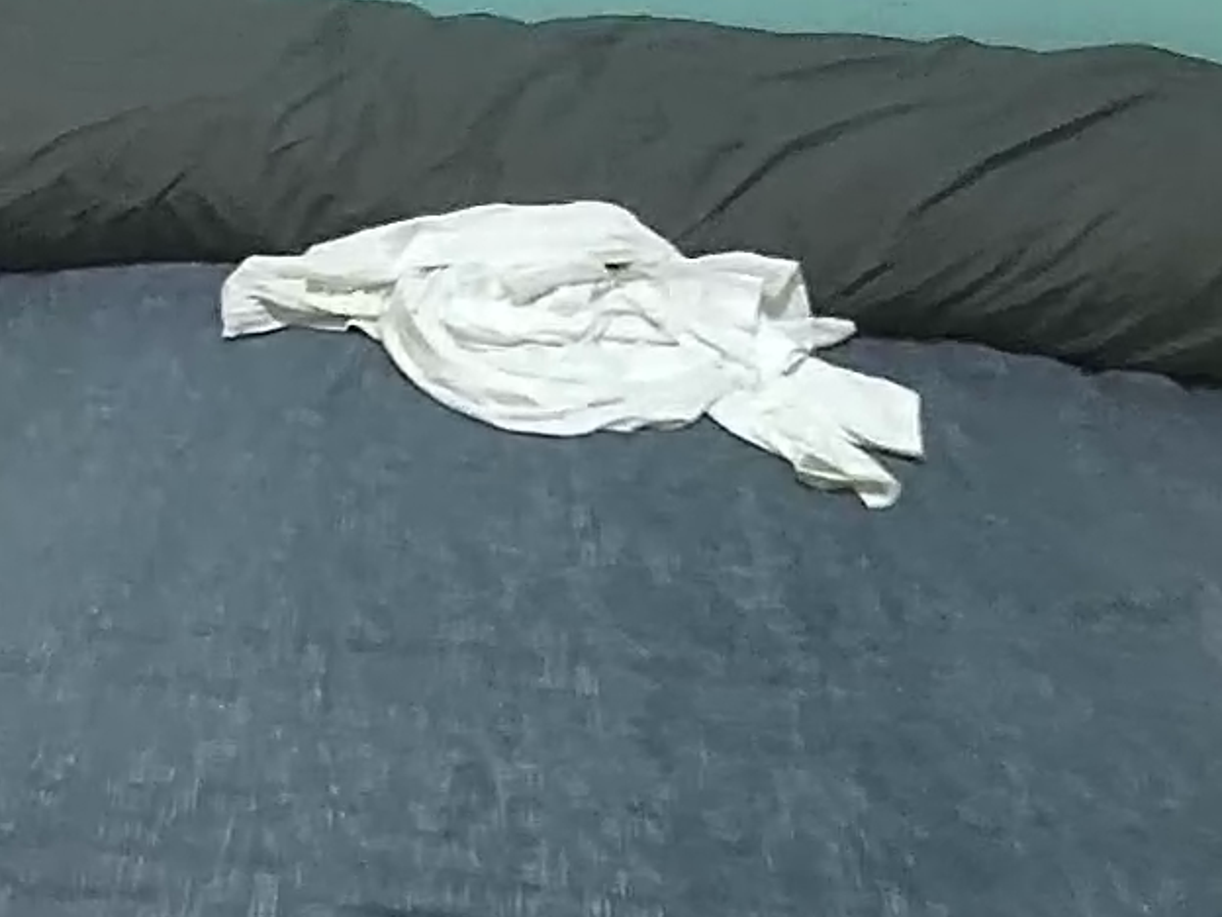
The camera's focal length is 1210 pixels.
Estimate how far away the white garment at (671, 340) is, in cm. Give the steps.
Real size ≈ 50.4 cm
Edges: (262, 256), (904, 388)
Apparent size = √((904 − 262)² + (388 − 256)²) = 655 px
Distance from the camera = focal length × real size ÷ apparent size = 1210 × 50.4 ÷ 655 = 93.1 cm
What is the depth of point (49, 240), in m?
0.846
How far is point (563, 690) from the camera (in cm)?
62.5
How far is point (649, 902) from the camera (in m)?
0.523
